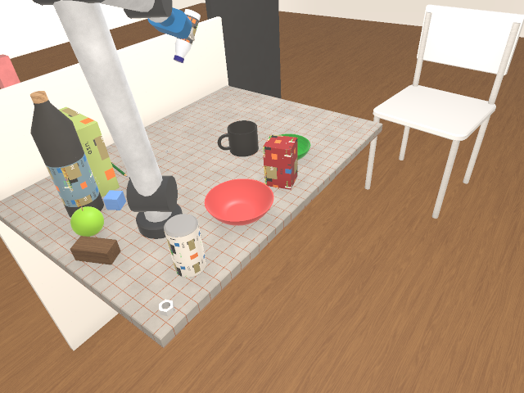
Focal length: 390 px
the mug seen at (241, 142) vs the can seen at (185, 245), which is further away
The mug
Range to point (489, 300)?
151.1 cm
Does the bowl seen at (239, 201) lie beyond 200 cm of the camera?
Nope
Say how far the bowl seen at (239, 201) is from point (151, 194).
23.2 cm
